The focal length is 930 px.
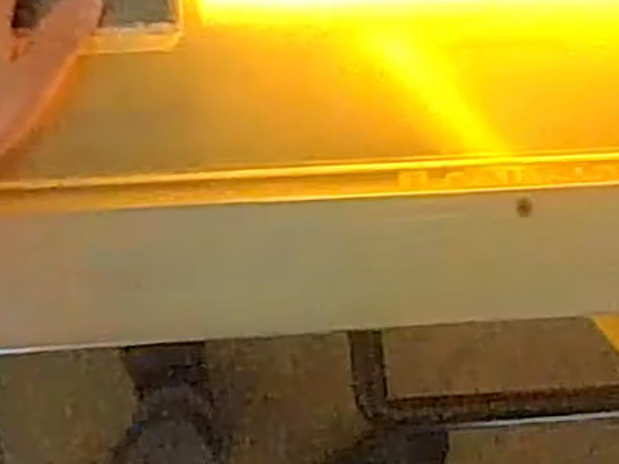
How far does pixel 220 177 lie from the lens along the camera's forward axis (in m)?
0.557

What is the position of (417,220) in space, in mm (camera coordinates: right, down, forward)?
(105, -11, 892)

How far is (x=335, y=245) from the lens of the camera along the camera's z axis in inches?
34.50

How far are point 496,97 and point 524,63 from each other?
0.048 meters

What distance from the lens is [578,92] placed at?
0.953 meters

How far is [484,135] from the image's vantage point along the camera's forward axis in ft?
3.239

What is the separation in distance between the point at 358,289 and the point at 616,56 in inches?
13.94

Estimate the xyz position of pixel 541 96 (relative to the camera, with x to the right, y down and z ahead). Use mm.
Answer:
(245, -143, 966)

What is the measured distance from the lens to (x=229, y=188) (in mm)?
560

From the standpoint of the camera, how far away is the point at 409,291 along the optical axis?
0.907 m

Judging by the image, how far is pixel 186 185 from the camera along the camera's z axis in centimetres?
55.6

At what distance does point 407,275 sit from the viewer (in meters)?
0.905

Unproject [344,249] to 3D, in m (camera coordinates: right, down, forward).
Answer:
(0.035, 0.017, 0.881)

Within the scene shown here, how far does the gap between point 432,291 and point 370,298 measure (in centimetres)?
6.4

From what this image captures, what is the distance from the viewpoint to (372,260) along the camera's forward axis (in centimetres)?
89.6
